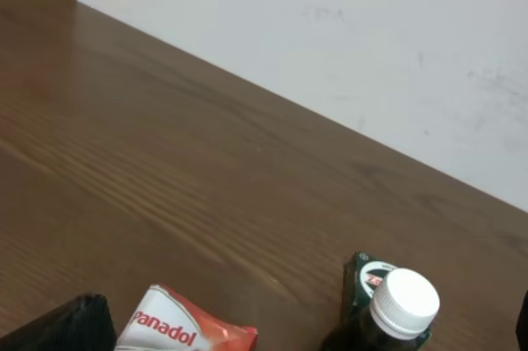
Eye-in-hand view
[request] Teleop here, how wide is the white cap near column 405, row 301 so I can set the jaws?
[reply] 2.9 centimeters
